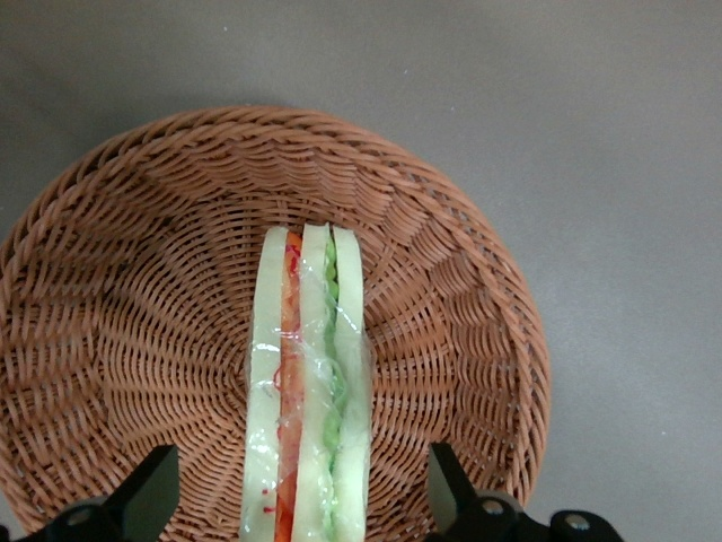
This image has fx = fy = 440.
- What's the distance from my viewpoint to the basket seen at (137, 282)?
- 24.6 cm
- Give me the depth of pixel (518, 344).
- 21.0 cm
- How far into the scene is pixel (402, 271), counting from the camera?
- 24.3 cm
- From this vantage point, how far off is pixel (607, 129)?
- 25.0 cm
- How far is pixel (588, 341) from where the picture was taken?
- 26.6 cm
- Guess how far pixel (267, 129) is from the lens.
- 19.9 cm
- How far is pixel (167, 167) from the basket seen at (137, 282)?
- 7.3 cm
